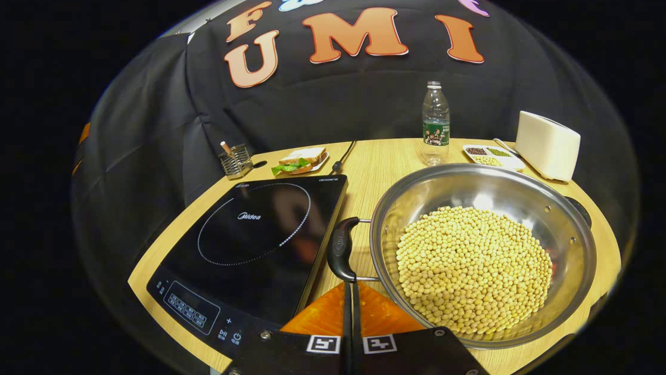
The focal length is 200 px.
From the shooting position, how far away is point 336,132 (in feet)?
2.471

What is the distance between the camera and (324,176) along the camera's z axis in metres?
0.348

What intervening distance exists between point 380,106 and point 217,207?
65.3 centimetres

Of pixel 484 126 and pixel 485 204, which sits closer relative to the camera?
pixel 485 204

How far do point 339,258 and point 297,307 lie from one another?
6.7 cm

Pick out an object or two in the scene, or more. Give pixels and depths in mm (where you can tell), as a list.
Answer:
- black induction cooktop (253, 245): 214 mm
- steel pot (504, 186): 215 mm
- metal caddy (235, 160): 568 mm
- water bottle (435, 123)
- plate (320, 164): 512 mm
- white toaster (548, 145)

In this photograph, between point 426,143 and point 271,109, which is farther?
point 271,109

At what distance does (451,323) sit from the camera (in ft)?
0.357

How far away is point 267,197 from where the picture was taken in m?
0.318

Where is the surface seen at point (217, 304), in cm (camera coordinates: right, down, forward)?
(-12.7, 13.3, 13.5)

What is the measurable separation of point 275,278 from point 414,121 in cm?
73.2

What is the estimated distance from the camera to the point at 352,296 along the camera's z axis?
0.378 feet

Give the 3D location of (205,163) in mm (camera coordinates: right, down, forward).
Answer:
(-693, -164, 854)

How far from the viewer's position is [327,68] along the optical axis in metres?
0.603

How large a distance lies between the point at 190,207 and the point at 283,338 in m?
0.591

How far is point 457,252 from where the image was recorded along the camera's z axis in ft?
0.604

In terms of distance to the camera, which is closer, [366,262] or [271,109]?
[366,262]

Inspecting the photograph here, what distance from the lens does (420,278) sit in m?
0.167
